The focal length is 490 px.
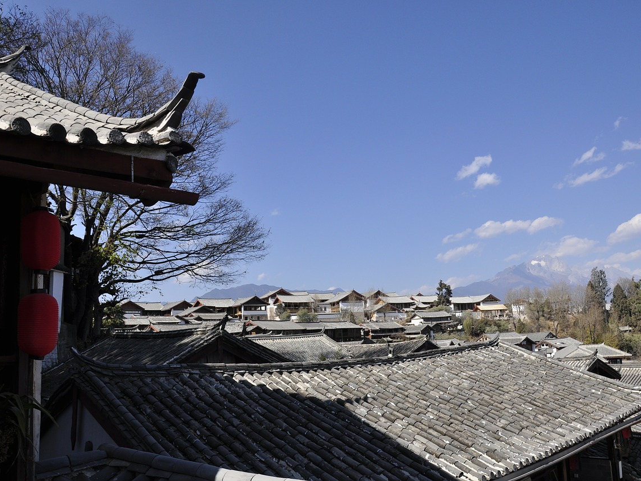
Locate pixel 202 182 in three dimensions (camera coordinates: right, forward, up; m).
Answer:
(-4.36, 18.18, 2.14)

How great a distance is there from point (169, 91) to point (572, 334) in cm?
6023

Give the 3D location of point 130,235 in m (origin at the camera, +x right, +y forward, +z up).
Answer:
(-6.61, 17.19, 0.17)

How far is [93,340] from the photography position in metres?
18.6

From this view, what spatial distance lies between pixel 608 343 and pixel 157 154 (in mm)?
56670

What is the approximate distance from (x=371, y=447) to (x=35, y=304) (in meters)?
4.76

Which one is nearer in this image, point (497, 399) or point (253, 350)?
point (497, 399)

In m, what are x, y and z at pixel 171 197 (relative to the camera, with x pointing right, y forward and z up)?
(-1.07, 3.54, 0.31)

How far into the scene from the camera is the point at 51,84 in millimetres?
16053

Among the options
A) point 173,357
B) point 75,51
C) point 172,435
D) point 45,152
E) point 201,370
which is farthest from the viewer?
point 75,51

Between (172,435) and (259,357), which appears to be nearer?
(172,435)

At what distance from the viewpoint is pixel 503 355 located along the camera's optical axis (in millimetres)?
13012

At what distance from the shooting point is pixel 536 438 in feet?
25.7

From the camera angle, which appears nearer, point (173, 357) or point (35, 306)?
point (35, 306)

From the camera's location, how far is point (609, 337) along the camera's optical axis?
51087 mm

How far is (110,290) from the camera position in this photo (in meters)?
17.8

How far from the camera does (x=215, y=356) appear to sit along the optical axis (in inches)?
524

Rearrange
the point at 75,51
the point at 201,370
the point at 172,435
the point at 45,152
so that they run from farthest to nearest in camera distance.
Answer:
the point at 75,51
the point at 201,370
the point at 172,435
the point at 45,152

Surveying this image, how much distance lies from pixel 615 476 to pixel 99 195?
16154 mm

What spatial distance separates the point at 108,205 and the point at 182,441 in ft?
40.8

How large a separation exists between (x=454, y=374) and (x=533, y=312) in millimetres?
74269

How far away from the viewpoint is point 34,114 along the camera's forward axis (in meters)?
3.40

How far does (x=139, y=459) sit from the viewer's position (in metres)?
3.93
